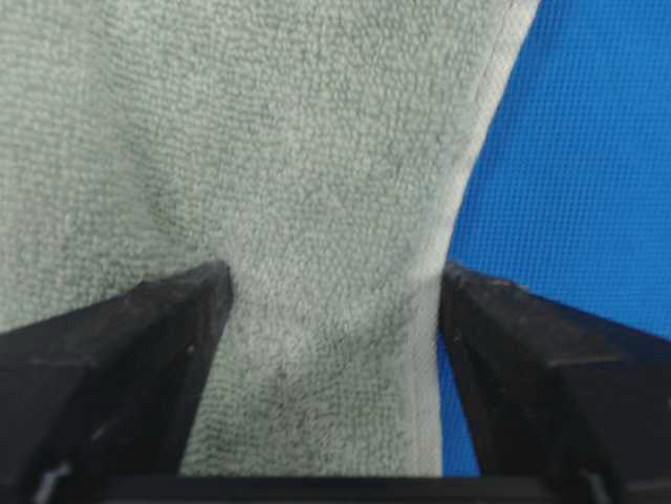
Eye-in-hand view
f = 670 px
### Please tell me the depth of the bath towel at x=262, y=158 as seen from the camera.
15 cm or so.

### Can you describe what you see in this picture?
A close-up of a pale grey-green terry towel with a hemmed edge, lying over a bright blue surface, with the dark, blurry fingers of your gripper at the bottom.

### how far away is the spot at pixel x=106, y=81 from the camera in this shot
It's roughly 15 cm from the lens.

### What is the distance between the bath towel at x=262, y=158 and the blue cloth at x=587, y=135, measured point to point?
~8 cm

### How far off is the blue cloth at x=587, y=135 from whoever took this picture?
Around 16 cm.

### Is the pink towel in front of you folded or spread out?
The towel isn't pink; it's a pale grey-green, and I can't tell for sure whether it's folded.

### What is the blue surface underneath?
The blue surface is under the pale grey-green towel.

